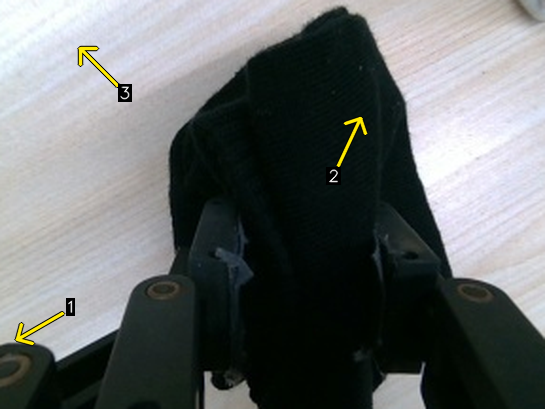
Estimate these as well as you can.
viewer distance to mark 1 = 13.9 cm
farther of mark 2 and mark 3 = mark 3
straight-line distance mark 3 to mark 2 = 10.2 cm
